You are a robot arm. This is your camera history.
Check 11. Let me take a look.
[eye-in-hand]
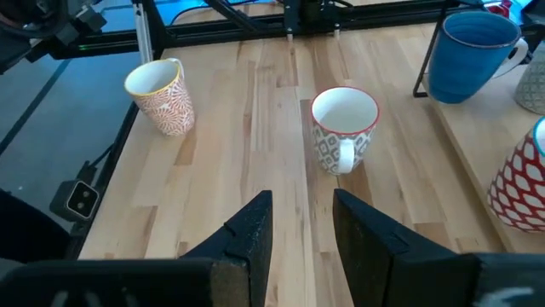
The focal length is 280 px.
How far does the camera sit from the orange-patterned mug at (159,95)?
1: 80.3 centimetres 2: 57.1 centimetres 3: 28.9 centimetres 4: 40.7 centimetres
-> 4
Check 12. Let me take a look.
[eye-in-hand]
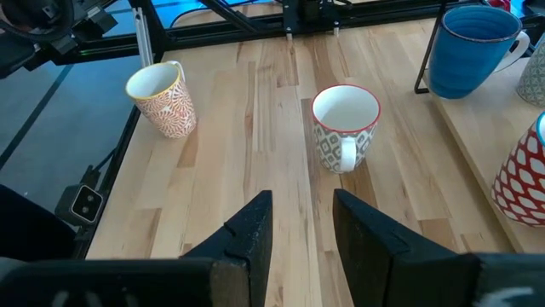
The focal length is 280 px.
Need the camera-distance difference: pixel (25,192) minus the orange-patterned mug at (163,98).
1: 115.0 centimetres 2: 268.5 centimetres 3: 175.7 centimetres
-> 1
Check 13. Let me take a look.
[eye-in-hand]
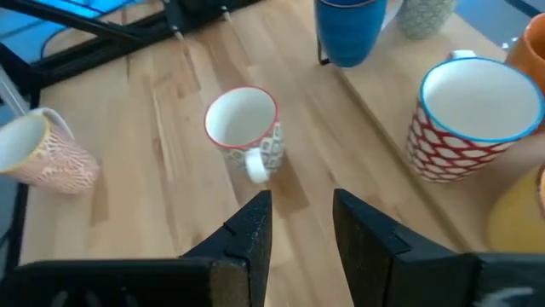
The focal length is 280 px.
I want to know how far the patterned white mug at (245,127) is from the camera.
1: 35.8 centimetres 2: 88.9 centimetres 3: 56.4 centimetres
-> 1
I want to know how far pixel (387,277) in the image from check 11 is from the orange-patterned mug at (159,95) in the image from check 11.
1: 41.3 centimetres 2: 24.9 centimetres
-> 1
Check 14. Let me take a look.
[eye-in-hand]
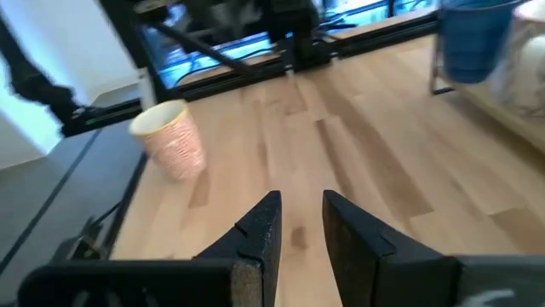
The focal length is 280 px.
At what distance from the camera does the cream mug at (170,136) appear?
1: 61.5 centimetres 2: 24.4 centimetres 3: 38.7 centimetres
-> 3
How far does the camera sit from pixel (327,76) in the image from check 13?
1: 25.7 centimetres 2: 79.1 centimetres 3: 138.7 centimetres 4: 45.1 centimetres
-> 4
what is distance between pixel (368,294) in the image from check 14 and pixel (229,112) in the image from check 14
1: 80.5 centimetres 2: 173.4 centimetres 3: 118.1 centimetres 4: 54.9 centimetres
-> 4
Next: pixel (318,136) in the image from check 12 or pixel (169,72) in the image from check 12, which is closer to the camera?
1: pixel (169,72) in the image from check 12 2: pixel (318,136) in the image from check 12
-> 2
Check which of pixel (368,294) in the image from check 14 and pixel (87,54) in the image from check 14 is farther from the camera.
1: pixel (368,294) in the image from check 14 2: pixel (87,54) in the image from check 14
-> 2
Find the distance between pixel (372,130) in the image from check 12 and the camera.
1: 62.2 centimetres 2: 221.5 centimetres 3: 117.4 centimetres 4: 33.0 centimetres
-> 4
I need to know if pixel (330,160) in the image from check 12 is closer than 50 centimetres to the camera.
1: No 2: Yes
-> 2
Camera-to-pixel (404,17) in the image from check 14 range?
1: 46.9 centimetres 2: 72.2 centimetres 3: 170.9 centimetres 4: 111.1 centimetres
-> 2
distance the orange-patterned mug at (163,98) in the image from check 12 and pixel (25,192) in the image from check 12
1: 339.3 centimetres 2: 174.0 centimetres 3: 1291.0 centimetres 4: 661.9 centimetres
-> 2
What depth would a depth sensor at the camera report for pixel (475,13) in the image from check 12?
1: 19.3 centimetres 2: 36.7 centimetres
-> 2
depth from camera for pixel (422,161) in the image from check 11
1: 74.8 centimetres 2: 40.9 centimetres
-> 2
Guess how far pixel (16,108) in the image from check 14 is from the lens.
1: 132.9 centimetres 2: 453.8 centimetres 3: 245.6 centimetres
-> 3
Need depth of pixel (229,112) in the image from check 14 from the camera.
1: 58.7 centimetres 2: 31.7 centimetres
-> 1
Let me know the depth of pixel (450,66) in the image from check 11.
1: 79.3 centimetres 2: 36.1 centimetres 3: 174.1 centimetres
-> 2
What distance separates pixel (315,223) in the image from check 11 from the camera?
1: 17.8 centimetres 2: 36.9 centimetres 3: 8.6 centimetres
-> 2
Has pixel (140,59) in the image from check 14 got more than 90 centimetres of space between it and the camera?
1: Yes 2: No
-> 2
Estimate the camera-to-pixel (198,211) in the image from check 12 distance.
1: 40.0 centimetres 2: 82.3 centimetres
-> 1
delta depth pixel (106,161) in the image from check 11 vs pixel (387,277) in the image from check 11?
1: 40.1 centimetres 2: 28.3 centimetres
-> 1
